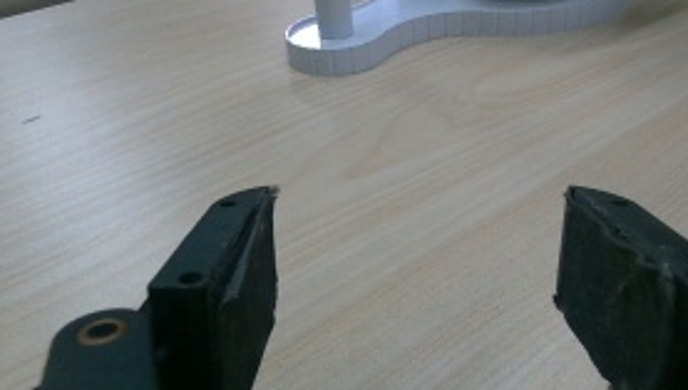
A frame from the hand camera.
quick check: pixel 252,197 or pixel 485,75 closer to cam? pixel 252,197
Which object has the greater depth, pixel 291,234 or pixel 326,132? pixel 326,132
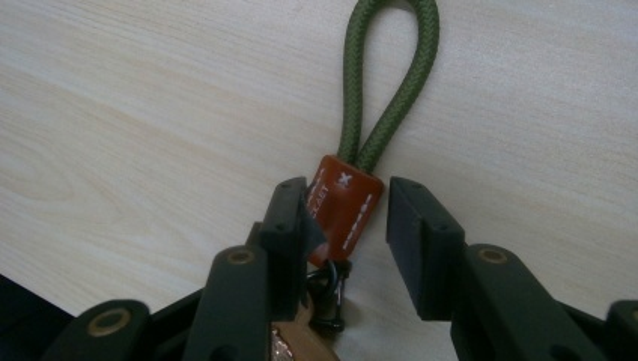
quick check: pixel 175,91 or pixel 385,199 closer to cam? pixel 385,199
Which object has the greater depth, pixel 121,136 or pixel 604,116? pixel 121,136
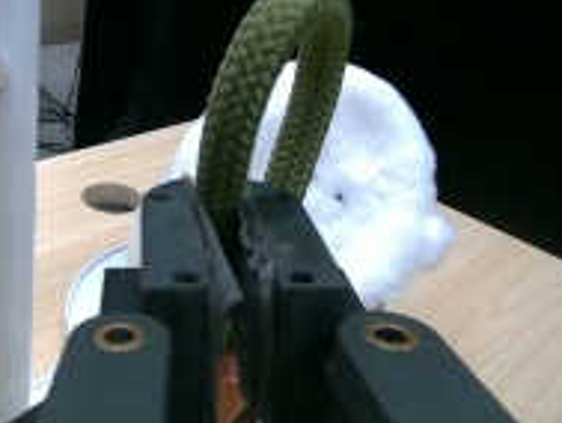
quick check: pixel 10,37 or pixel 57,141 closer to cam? pixel 10,37
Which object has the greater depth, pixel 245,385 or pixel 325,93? pixel 325,93
